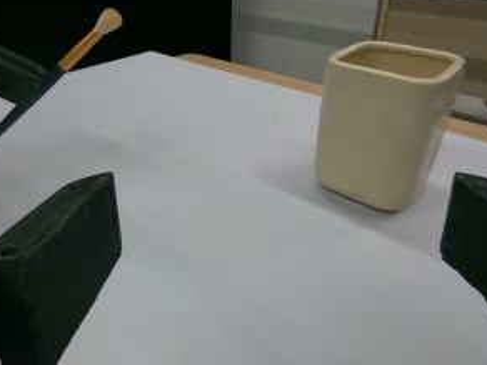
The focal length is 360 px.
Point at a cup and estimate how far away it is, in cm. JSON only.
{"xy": [387, 122], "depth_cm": 23.7}
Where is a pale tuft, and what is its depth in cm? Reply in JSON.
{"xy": [109, 20], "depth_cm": 23.6}
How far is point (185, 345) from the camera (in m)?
0.186
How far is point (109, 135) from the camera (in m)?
0.388
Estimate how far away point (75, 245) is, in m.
0.072
